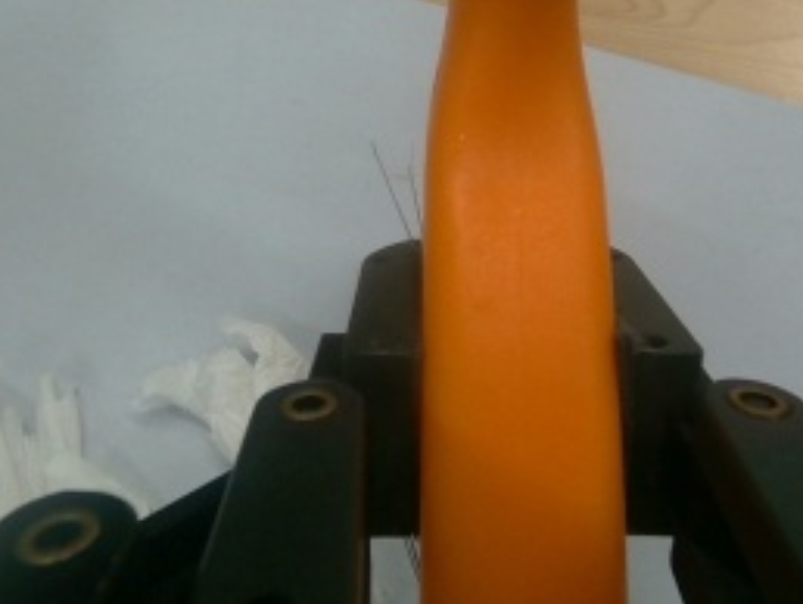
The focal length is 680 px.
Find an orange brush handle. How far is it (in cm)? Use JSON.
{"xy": [521, 530], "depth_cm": 6.9}
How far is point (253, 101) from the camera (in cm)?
25.0
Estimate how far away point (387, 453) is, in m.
0.079
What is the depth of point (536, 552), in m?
0.069
